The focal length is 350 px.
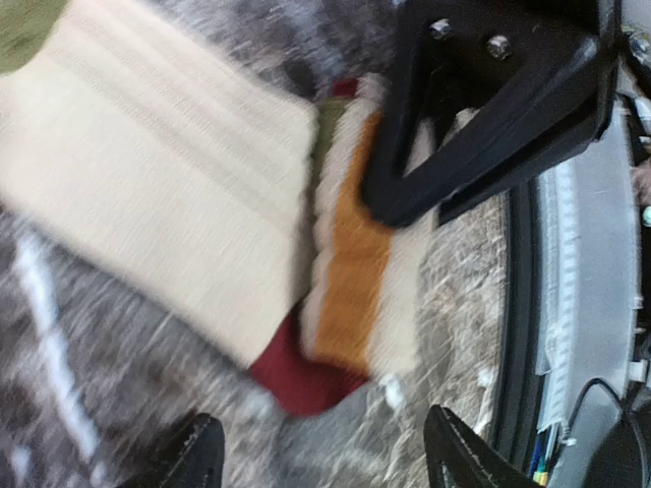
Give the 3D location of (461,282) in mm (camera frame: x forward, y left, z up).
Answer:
(156, -69, -17)

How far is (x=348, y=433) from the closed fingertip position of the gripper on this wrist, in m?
0.035

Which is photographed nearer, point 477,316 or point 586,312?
point 477,316

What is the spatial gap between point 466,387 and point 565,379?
0.499 ft

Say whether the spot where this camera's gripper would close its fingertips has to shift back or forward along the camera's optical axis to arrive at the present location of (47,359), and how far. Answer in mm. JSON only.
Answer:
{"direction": "back", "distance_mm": 20}

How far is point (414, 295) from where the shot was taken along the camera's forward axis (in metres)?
0.095

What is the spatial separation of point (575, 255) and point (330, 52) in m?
0.252

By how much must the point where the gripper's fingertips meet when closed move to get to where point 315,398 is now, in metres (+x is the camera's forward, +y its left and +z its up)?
(0.018, 0.003, 0.003)

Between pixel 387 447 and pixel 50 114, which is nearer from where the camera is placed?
pixel 50 114

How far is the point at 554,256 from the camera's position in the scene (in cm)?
21.1

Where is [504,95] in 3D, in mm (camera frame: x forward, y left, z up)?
(74, -47, 38)

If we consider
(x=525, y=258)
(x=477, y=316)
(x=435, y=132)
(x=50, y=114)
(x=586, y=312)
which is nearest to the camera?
(x=50, y=114)

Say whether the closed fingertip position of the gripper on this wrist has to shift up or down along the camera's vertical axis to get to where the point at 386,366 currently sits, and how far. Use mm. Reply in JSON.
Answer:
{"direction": "up", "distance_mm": 22}

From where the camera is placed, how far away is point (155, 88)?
92mm

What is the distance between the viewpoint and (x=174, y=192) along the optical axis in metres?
0.095

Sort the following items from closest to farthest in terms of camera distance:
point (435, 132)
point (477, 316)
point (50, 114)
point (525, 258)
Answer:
point (50, 114), point (435, 132), point (477, 316), point (525, 258)

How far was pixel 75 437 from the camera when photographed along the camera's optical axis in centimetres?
7.4

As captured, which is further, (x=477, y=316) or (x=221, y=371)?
(x=477, y=316)

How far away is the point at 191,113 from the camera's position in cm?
9.8

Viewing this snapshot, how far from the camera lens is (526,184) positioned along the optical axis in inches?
7.83

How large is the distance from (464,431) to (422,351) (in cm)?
6.8

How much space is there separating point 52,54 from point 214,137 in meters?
0.062

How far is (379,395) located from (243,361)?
6.0 cm

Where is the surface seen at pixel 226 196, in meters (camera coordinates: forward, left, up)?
(0.103, 0.028, 0.015)

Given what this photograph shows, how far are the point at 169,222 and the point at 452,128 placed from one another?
0.341ft

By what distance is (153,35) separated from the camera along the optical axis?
0.091 m

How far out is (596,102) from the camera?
7.7 cm
